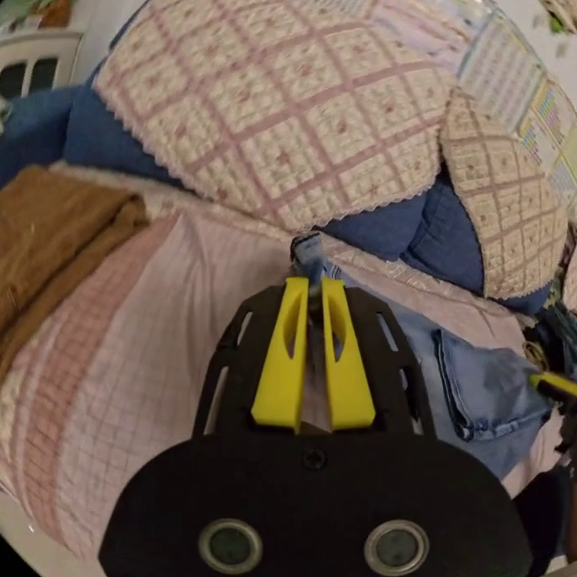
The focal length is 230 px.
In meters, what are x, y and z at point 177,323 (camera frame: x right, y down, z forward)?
(-0.174, 0.055, 0.346)

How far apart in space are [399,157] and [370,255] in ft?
1.094

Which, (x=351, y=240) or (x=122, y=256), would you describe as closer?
(x=122, y=256)

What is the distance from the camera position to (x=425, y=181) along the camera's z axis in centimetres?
64.7

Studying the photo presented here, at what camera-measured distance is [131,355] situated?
0.938ft

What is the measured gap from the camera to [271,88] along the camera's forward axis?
1.569 ft

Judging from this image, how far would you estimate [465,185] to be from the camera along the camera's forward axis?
0.651m

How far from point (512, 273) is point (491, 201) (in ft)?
1.246

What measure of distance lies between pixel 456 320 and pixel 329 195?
1.911ft

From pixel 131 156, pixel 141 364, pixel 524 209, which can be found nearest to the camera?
pixel 141 364

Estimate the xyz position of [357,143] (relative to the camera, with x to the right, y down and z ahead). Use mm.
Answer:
(182, -400, 552)

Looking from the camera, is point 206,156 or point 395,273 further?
point 395,273

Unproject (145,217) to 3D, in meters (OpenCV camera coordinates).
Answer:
(-0.330, -0.155, 0.469)

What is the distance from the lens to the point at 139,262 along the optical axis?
0.393 metres

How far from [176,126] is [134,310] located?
1.558 ft

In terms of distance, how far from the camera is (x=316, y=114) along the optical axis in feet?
1.683

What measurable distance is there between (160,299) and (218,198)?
0.366 meters

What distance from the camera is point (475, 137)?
0.577 m

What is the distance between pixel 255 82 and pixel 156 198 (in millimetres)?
405

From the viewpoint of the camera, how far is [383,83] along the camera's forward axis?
48.8cm

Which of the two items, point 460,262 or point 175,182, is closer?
point 175,182

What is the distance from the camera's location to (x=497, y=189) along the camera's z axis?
0.634 metres

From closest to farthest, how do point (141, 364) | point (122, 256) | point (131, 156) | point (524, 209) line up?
point (141, 364), point (122, 256), point (131, 156), point (524, 209)
